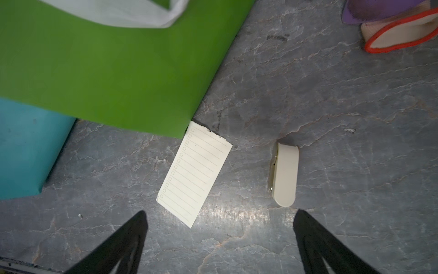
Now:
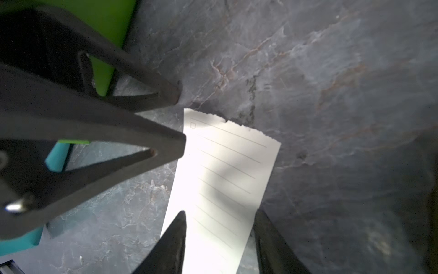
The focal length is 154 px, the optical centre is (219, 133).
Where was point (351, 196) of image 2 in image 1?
[250, 161]
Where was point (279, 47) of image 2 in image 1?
[232, 101]
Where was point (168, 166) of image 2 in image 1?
[169, 148]
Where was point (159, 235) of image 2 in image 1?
[159, 188]
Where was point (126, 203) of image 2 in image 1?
[133, 171]
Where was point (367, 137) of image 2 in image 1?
[256, 141]
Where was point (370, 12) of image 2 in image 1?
[261, 98]
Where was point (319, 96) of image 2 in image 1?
[244, 124]
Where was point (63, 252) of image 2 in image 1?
[55, 216]
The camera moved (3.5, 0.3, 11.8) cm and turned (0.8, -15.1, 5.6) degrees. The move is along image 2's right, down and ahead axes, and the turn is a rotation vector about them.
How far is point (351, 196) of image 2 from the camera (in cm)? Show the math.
In image 1: (250, 161)
Lens distortion: small
Without the rotation = (250, 161) rotated by (-0.8, 15.1, -5.6) degrees = (299, 160)
Disparity in x = 299 − 351 = -52 px
Pixels from centre = 299 − 219 = 80 px
Depth = (focal length × move right − pixels from centre × move ahead) ÷ disparity = (154 × 3.5 − 80 × 11.8) ÷ (-52) = (539 − 944) ÷ (-52) = -405 ÷ (-52) = 7.8 cm
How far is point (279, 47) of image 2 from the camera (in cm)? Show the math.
In image 1: (232, 101)
Lens distortion: small, but non-square pixels can throw off triangulation
Depth by eye ≈ 9.2 cm
